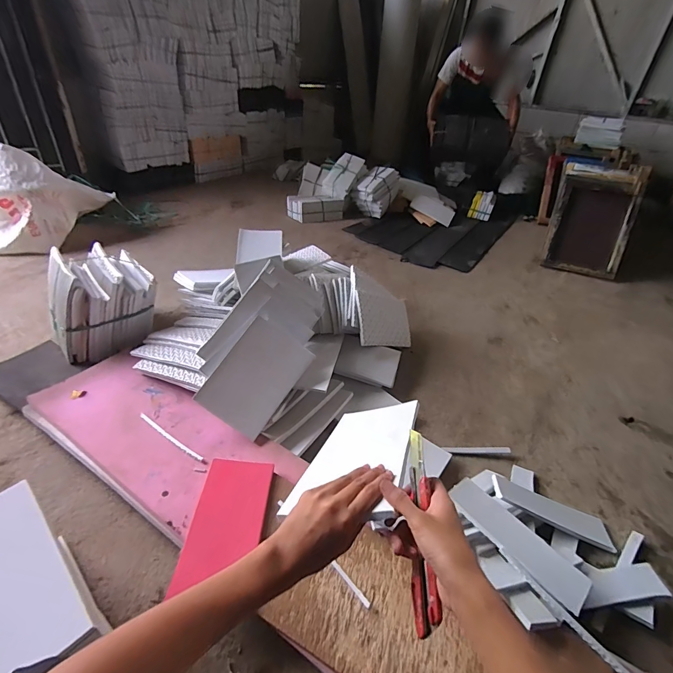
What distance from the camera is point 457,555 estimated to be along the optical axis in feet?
1.056

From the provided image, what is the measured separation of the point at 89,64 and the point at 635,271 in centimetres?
307.1

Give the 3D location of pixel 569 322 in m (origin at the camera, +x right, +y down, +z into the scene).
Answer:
(0.956, -0.059, 1.548)

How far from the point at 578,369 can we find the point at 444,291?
606mm

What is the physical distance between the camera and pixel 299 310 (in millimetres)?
1073

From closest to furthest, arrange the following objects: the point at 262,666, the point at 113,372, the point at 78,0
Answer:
the point at 262,666 < the point at 113,372 < the point at 78,0

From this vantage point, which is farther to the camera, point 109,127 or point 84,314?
point 109,127

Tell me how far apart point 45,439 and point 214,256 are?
3.873 feet

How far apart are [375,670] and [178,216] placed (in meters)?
2.255

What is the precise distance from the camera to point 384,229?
2147 mm

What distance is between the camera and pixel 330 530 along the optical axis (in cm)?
36.6

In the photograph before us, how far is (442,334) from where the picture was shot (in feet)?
4.615

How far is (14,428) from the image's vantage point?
92.6 centimetres

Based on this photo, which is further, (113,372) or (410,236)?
(410,236)

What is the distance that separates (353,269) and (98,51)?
2.054 m

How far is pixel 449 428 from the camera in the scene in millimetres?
1039

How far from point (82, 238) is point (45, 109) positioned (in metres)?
0.859

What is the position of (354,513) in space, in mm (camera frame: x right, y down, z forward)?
(18, 175, 374)

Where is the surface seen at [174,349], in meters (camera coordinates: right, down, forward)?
(-0.443, 0.036, 1.034)

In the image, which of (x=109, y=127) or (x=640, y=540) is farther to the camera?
(x=109, y=127)

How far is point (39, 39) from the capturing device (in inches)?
74.61

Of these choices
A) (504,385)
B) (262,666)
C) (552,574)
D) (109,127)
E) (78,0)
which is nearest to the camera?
(262,666)

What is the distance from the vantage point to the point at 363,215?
7.951 ft
